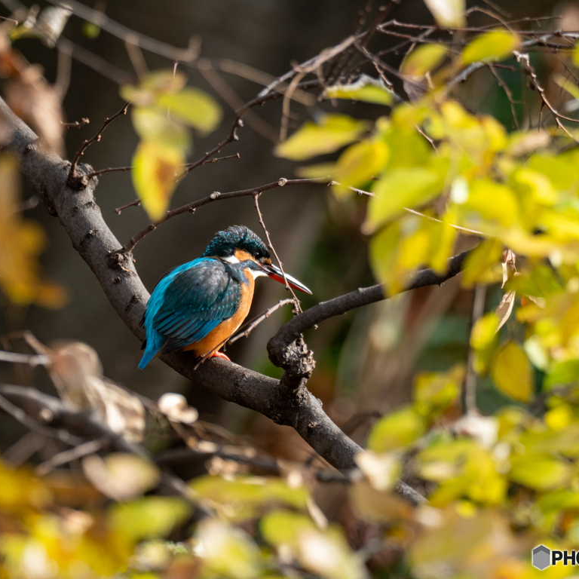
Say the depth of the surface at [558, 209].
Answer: 30 cm
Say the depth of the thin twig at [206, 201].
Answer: 45 cm
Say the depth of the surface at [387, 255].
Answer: 29 cm
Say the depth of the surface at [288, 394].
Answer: 47 cm
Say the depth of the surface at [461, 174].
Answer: 29 cm
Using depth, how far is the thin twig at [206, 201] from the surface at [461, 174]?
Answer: 19 cm
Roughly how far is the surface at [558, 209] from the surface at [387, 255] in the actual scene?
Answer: 6 cm
